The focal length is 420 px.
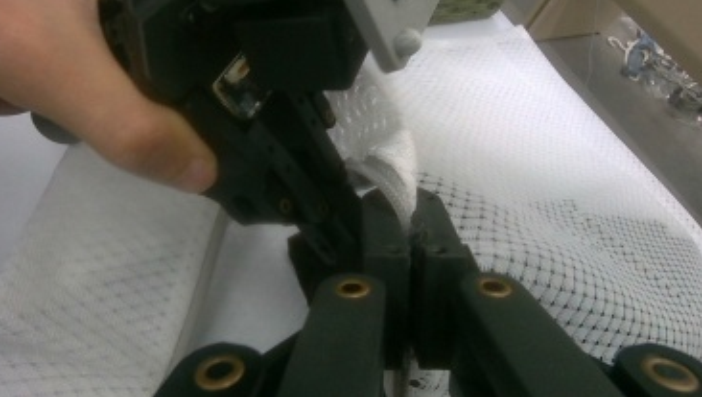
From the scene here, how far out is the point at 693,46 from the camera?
3.921 feet

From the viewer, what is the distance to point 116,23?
8.5 centimetres

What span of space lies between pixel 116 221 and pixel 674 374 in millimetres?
208

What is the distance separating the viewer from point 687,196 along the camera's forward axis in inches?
52.92

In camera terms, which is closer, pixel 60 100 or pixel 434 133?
pixel 60 100

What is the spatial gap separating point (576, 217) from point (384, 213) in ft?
0.803

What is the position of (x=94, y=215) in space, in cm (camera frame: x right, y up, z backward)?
(-11.9, -0.8, -19.6)

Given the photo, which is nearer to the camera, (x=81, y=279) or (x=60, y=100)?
(x=60, y=100)

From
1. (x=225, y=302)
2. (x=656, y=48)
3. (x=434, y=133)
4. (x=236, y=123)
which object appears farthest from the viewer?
(x=656, y=48)

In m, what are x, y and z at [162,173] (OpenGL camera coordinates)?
(-0.041, 0.005, -0.091)

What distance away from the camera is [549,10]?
57.46 inches

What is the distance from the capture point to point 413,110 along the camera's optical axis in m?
0.327

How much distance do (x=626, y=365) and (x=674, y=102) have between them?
6.339ft

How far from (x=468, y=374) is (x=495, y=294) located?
0.060ft

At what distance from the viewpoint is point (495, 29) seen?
415mm

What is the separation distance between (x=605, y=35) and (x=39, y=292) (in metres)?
2.027

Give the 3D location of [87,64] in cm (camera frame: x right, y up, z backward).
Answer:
(-5.2, 2.6, -8.2)

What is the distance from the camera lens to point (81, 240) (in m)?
0.190

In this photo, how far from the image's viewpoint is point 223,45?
90mm

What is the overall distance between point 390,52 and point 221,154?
0.159ft

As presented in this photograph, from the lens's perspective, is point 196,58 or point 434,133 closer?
point 196,58

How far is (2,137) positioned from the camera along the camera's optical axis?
23.5 cm

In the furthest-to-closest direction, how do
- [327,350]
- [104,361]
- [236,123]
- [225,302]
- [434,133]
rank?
[434,133] → [225,302] → [104,361] → [236,123] → [327,350]
